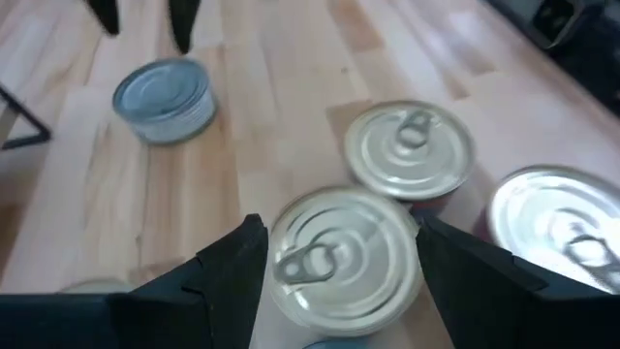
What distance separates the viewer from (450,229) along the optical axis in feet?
0.30

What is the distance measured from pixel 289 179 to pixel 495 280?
0.20 meters

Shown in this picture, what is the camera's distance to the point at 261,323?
7.66 inches

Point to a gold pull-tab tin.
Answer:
(343, 257)

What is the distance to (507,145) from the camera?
0.26 metres

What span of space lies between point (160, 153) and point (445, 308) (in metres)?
0.27

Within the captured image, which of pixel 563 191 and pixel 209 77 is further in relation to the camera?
pixel 209 77

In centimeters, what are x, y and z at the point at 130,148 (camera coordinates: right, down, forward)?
(-16.8, -2.7, 28.7)

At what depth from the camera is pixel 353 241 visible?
0.585 feet

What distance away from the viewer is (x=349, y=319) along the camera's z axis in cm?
15.3

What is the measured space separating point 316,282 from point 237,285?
0.10 meters

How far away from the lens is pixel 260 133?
286 millimetres

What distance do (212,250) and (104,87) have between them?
1.161ft

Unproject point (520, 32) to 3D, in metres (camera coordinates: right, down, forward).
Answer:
(0.229, -0.160, 0.342)

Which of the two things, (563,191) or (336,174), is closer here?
(563,191)

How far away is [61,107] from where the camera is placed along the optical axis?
1.078 ft

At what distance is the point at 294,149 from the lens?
27.2 cm

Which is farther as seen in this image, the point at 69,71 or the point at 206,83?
the point at 69,71
